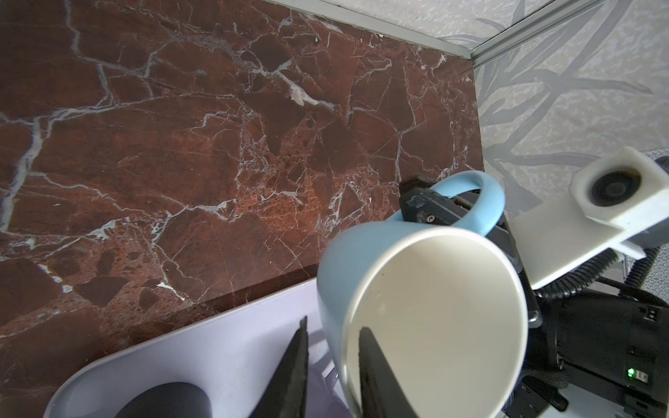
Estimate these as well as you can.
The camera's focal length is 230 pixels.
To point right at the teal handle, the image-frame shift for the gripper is up.
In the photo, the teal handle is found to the right of the gripper.
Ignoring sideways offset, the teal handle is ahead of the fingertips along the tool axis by 0.030m.
